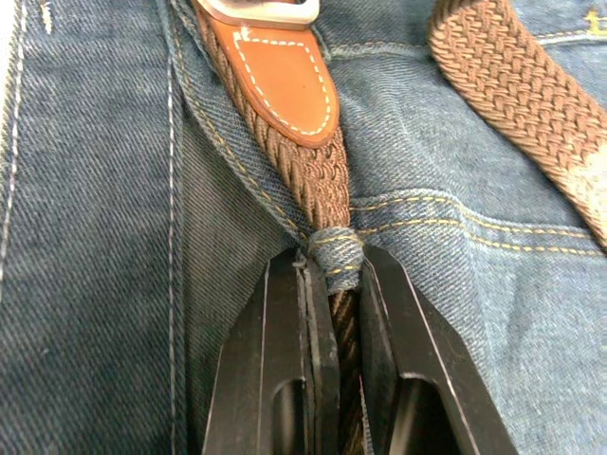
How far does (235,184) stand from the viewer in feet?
0.33

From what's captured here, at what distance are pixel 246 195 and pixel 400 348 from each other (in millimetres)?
58

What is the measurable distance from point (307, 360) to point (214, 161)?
2.39 inches

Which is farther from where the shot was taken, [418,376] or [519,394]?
[519,394]

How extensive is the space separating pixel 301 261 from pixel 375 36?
8.8 cm

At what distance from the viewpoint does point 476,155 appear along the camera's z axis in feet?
0.40

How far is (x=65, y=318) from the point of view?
7.8 centimetres

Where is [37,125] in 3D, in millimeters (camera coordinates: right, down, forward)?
(-65, -24, 90)

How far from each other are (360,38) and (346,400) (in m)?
0.11

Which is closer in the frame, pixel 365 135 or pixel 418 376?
pixel 418 376

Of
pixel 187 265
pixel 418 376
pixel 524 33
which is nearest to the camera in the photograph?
pixel 418 376

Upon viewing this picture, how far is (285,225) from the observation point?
8.8cm

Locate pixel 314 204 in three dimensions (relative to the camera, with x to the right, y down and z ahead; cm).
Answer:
(0.2, -0.5, 8.4)

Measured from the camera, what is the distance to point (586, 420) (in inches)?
4.03

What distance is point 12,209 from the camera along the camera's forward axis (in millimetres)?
81

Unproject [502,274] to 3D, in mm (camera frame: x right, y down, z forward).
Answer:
(59, 15, 110)

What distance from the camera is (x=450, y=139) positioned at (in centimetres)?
12.1

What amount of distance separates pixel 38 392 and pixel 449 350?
79 mm

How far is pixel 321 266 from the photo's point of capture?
8.2cm

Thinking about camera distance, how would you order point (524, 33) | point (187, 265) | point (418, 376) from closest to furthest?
point (418, 376) → point (187, 265) → point (524, 33)

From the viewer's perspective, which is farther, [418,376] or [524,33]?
[524,33]

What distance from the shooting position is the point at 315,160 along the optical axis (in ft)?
0.29

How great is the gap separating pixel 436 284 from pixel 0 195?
10.2 centimetres
